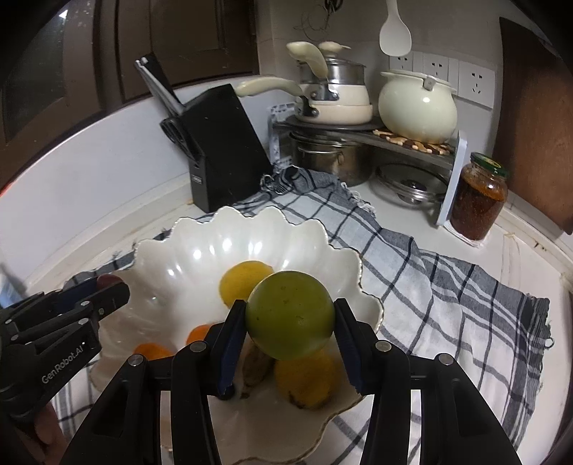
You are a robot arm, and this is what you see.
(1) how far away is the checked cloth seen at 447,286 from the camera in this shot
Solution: Looks like 23.2 cm.
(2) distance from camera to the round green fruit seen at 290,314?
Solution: 9.3 cm or so.
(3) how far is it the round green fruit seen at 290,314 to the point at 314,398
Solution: They're about 8.2 cm apart.
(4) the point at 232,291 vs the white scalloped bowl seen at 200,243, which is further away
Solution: The white scalloped bowl seen at 200,243, by depth.
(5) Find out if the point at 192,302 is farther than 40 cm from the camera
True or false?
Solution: False
